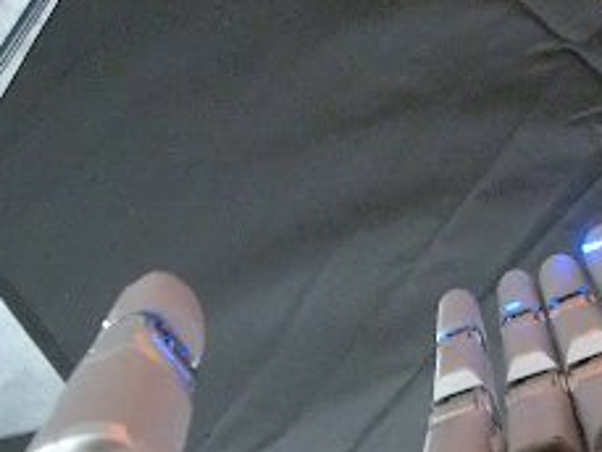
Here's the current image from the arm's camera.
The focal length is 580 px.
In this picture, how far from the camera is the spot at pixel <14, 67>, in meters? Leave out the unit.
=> 1.062
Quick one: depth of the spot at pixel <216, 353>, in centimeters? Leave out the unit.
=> 81.1
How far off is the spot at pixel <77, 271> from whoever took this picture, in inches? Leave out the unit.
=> 37.1
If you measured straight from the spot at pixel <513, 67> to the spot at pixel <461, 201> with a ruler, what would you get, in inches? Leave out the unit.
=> 5.6
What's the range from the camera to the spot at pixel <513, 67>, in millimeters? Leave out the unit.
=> 621
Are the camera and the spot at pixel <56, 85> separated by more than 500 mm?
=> yes
